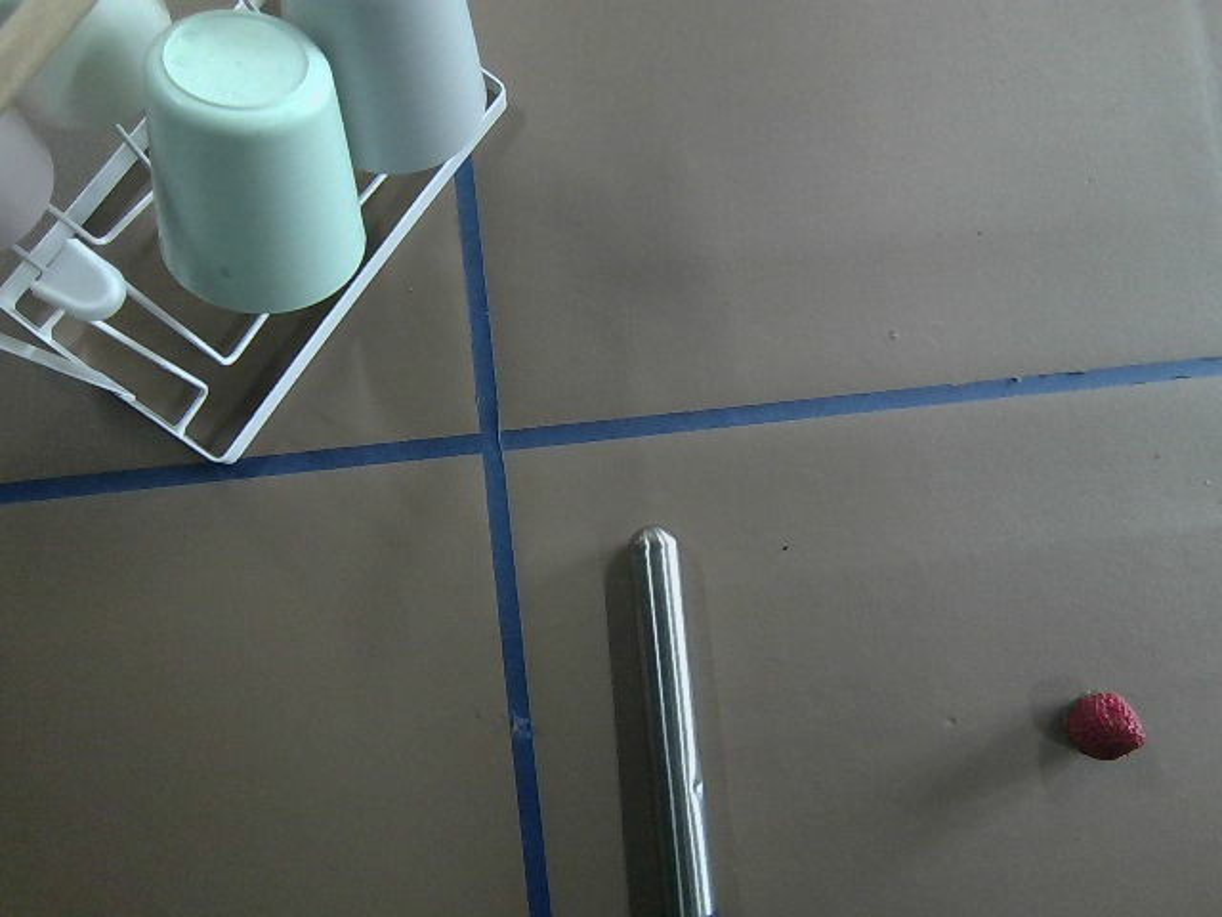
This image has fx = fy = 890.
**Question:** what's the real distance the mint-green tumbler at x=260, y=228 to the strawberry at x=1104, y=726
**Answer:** About 16 in

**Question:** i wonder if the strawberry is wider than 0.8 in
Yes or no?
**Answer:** Yes

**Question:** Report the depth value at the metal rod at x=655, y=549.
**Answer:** About 16 in

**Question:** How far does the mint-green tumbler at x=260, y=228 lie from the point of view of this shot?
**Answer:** About 12 in

